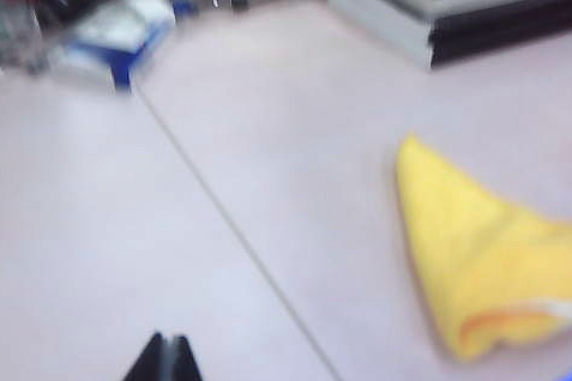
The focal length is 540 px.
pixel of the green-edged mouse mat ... can't see any green-edged mouse mat
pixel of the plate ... plate not visible
